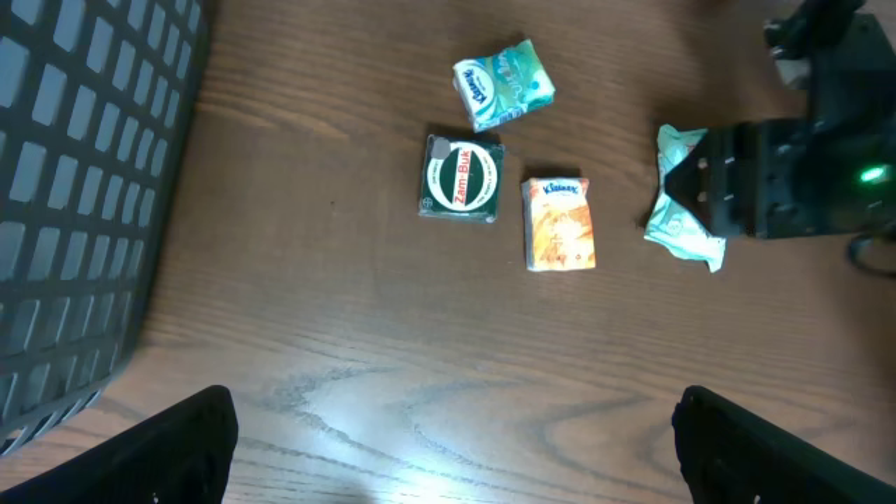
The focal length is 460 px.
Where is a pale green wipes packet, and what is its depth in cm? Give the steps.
Position in the image: (501, 81)
Edges: (464, 100), (542, 66)
Size in pixels = sqrt((542 - 464)^2 + (100 - 66)^2) = 85 px
Physical size ≈ 6.9 cm
Depth = focal length * physical size / size in pixels = 460 * 6.9 / 85 = 37.3 cm
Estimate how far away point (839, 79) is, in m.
0.24
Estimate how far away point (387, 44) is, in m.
0.39
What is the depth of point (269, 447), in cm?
35.7
